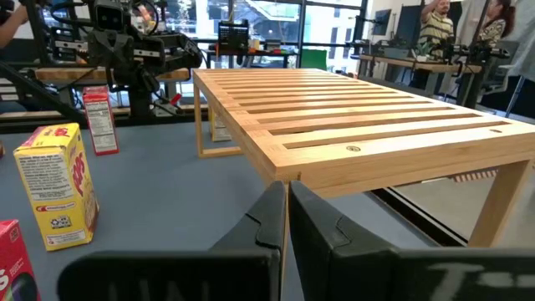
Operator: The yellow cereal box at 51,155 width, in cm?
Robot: The yellow cereal box at 51,155: about 7.2 cm.
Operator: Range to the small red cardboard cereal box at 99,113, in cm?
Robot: The small red cardboard cereal box at 99,113 sits about 50.8 cm away.
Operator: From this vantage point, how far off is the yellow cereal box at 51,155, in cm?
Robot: 25.9 cm from the camera.
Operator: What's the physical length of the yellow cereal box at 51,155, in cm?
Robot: Approximately 13.8 cm.
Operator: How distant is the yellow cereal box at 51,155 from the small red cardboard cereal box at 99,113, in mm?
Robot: I get 281 mm.
